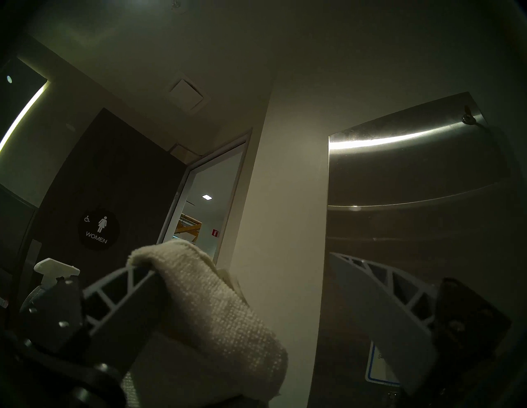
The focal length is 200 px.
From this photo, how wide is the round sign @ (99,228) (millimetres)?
290
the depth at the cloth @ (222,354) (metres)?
0.086
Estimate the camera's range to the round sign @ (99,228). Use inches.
51.9
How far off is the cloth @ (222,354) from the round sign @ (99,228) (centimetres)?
168.8
